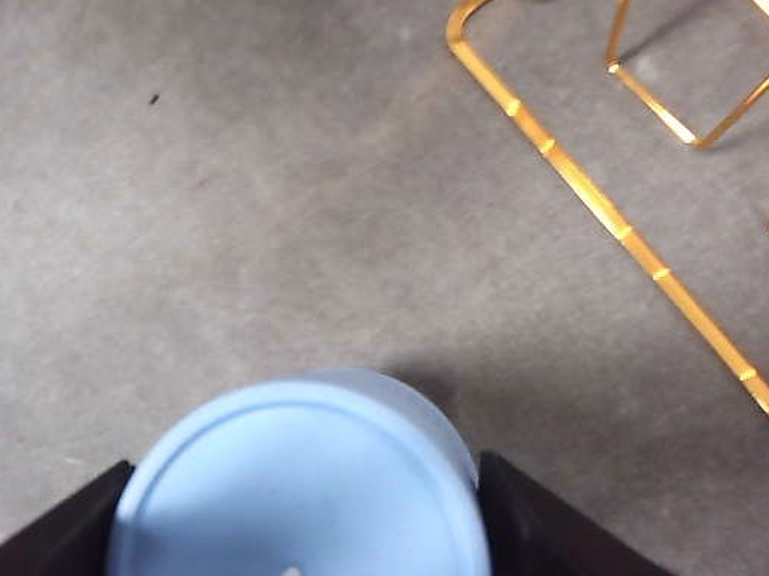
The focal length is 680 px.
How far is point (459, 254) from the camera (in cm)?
24.9
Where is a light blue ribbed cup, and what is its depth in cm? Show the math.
Position in the image: (300, 539)
Edges: (113, 525), (482, 525)
Span in pixels = 482 - 113 = 369 px
Physical span: about 5.5 cm
Distance = focal length * physical span / span in pixels = 680 * 5.5 / 369 = 10.1 cm
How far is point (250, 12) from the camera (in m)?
0.28
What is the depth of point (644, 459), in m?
0.23
